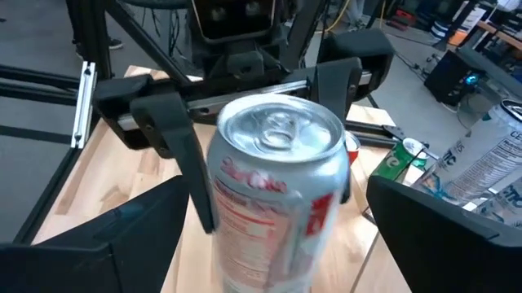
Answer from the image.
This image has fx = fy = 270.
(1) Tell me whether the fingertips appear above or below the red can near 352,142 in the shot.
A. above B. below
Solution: B
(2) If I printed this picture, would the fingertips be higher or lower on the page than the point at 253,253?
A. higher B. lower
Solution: A
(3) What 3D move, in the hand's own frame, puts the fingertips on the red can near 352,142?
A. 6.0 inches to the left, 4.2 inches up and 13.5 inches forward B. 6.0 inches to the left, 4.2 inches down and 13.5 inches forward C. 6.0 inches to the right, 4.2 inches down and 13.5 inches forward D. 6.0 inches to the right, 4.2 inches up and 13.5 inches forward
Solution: C
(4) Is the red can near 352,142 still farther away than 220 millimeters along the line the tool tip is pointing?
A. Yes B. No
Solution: A
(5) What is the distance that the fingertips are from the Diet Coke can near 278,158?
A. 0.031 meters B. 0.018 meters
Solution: B
